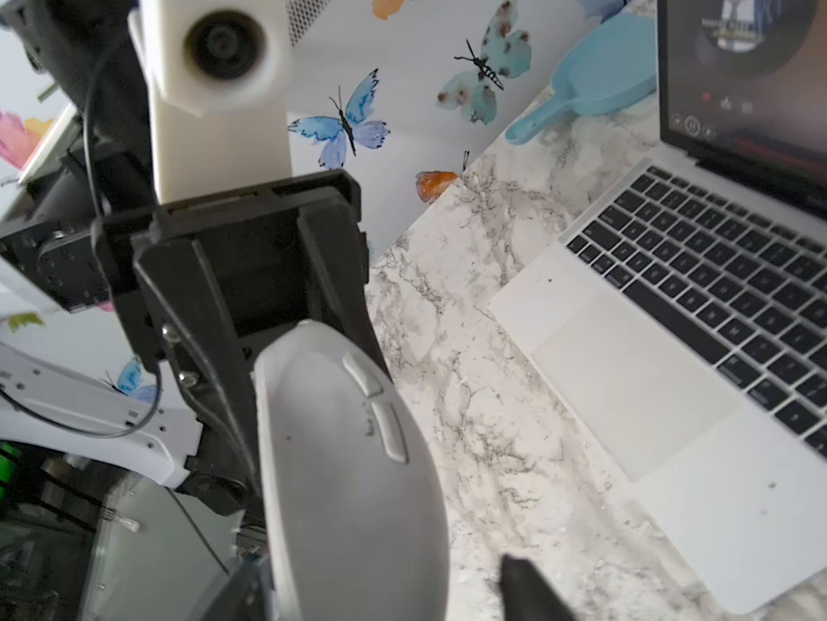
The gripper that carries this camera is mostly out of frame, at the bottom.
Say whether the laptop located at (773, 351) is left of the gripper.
no
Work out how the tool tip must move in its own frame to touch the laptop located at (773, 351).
right by 25.8 cm, down by 5.4 cm and forward by 19.8 cm
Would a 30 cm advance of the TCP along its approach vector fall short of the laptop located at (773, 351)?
no
